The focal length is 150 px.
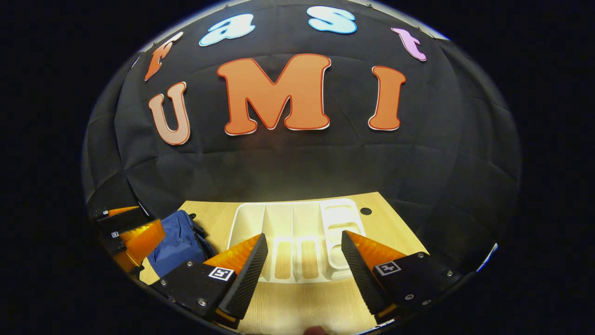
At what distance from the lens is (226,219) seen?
23.07 inches

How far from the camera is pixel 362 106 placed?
0.43 meters

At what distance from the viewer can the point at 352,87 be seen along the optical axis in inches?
15.45

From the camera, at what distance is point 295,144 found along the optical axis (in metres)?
0.52

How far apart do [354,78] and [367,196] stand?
0.60m

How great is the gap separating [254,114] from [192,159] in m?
0.37

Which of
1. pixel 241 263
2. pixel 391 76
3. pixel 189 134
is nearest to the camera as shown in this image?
pixel 241 263

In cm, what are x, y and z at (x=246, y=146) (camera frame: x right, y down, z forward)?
(-18.9, -10.4, 51.6)

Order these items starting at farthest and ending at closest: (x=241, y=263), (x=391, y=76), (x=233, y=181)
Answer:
(x=233, y=181) → (x=391, y=76) → (x=241, y=263)

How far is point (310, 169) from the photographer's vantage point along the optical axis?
1.956 feet

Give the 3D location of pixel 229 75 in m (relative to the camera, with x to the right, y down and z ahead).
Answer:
(-0.215, -0.344, 0.340)

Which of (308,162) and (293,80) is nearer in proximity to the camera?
(293,80)

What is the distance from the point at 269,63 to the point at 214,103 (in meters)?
0.24

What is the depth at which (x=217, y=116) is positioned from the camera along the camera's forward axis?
429mm

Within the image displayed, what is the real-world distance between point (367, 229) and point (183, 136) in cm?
84.8

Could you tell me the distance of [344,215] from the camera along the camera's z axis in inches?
14.92

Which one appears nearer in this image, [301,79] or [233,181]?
[301,79]

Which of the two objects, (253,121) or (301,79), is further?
(253,121)

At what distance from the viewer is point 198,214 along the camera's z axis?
0.61 m

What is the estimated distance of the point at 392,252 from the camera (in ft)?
0.27

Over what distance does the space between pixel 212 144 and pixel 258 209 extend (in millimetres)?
334

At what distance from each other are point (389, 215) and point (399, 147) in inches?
13.48

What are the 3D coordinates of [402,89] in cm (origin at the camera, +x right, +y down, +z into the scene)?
(40.3, -36.0, 38.1)
